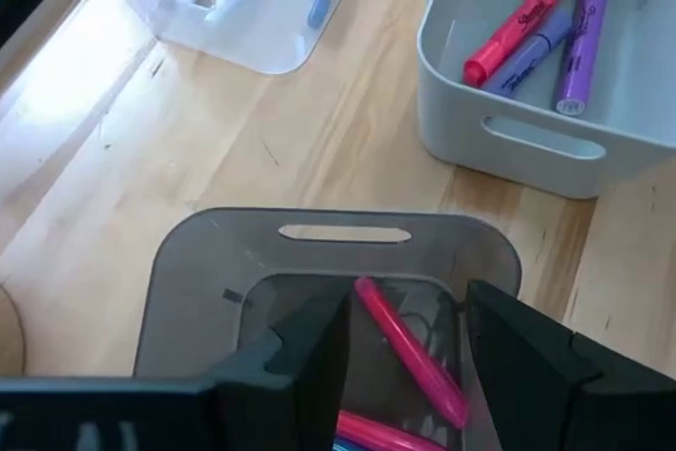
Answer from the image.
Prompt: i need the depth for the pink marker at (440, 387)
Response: 0.204 m.

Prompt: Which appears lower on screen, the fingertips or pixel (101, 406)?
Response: Pixel (101, 406).

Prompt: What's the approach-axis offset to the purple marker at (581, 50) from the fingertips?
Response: 0.188 m.

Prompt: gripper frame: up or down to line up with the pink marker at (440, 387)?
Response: Down.

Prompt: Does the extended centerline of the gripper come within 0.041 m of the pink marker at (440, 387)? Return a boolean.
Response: False

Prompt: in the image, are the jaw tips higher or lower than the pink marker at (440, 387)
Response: Higher.

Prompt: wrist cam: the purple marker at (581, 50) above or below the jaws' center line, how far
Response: Up 0.076 m.

